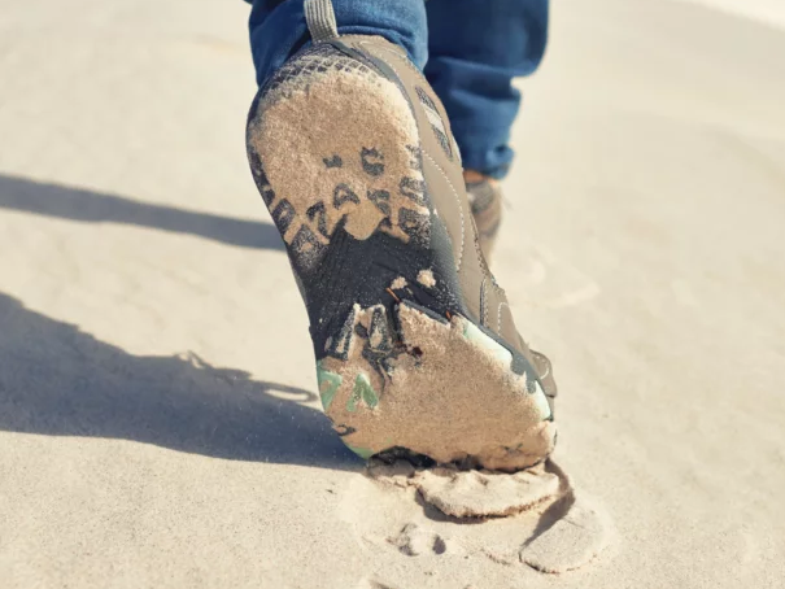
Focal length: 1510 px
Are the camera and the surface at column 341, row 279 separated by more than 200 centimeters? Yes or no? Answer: no
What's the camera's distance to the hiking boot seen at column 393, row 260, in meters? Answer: approximately 0.82 meters
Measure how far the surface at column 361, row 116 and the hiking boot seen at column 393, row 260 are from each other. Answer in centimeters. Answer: approximately 8 centimeters
